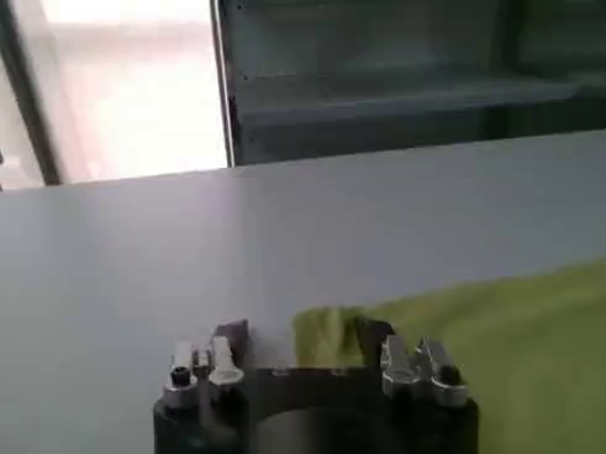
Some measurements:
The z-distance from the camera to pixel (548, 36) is 1206 millimetres.
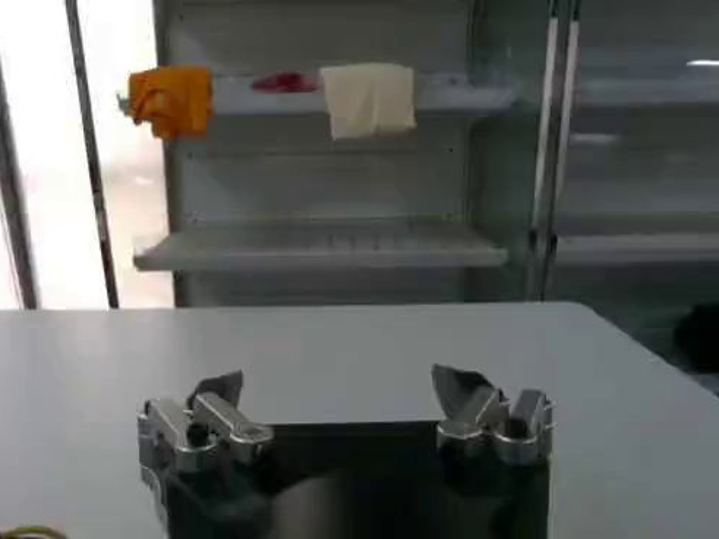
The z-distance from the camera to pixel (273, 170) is 1455 millimetres.
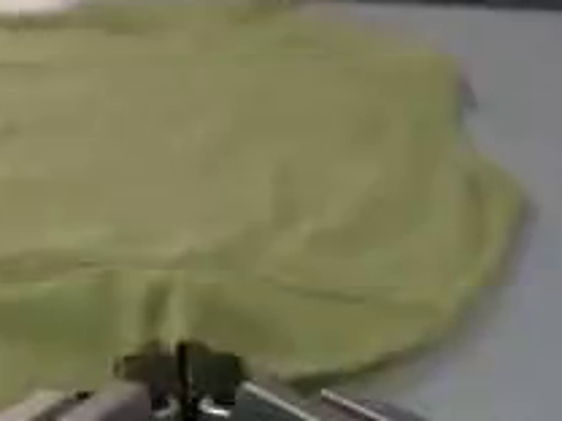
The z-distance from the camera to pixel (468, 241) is 349 millimetres.
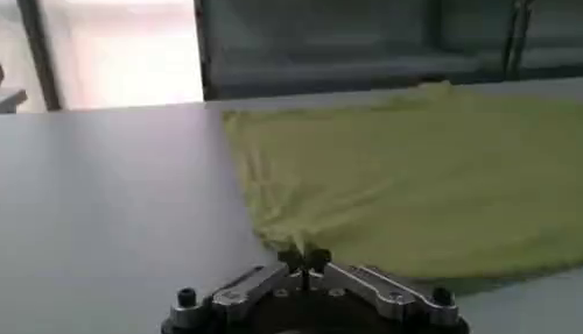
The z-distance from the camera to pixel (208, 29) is 1430 millimetres.
